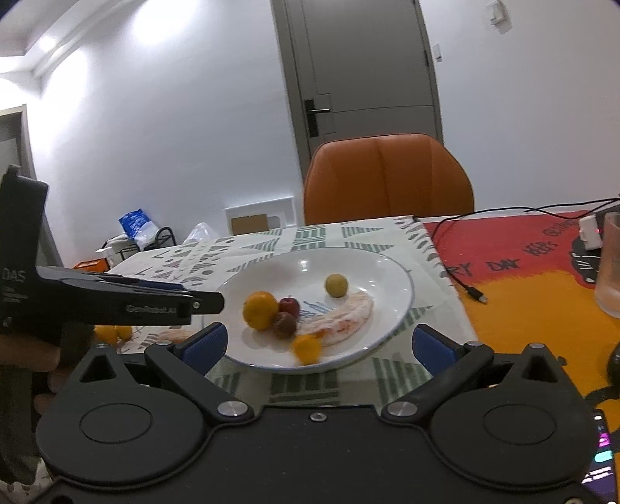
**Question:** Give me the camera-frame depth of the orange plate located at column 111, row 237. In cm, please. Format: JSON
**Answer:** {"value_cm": null}

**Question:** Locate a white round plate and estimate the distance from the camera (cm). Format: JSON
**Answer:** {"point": [391, 271], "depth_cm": 29.5}

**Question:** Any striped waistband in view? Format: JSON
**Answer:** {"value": false}

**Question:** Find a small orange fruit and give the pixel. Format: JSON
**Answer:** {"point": [306, 347]}

